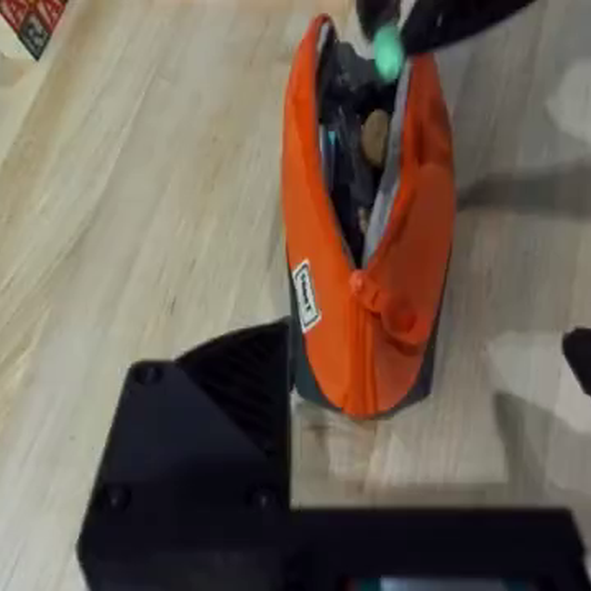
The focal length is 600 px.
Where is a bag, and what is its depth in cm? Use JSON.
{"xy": [370, 288], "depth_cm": 27.0}
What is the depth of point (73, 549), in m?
0.349
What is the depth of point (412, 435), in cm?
34.0
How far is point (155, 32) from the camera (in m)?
0.483
